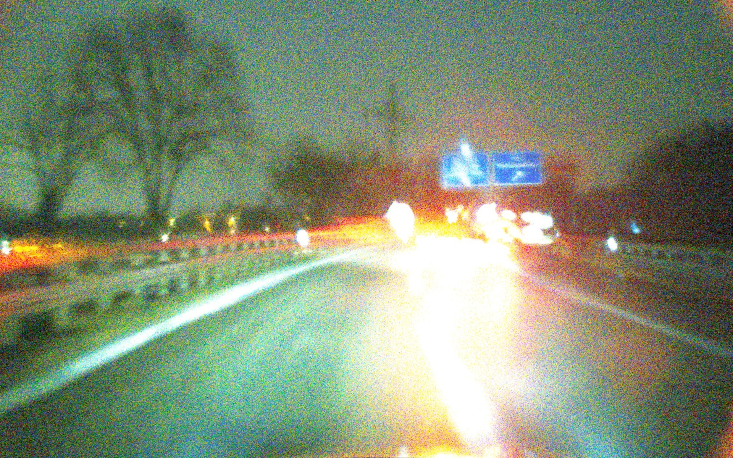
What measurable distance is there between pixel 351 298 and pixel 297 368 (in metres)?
6.40

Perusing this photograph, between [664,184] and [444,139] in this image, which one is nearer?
[664,184]

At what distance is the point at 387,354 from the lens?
743 cm

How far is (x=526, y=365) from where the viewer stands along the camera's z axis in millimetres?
6970

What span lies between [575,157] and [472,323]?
5228cm

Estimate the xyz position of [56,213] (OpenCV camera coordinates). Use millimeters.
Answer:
(-13075, -474, 25533)

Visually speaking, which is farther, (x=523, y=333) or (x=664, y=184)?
(x=664, y=184)

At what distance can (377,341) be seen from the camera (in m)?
8.27

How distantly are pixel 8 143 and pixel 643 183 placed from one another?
88.1 feet

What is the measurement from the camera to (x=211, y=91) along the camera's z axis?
75.6 feet

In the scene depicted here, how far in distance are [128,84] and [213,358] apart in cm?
1690

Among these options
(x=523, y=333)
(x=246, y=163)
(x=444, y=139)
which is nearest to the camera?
(x=523, y=333)

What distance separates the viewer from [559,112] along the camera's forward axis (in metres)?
58.2

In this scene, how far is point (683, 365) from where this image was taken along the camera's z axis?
7273 mm

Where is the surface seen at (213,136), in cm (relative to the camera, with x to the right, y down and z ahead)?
(-629, -335, 2446)

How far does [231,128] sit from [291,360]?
18178 mm

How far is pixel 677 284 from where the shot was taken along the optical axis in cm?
1745

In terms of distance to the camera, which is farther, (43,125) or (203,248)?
(43,125)

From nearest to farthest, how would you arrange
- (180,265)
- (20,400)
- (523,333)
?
(20,400) → (523,333) → (180,265)

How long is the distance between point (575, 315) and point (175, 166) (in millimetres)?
17660

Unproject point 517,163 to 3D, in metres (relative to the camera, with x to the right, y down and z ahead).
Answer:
(14.04, -5.70, 59.69)

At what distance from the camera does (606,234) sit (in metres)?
25.1

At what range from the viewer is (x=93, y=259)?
8844 millimetres
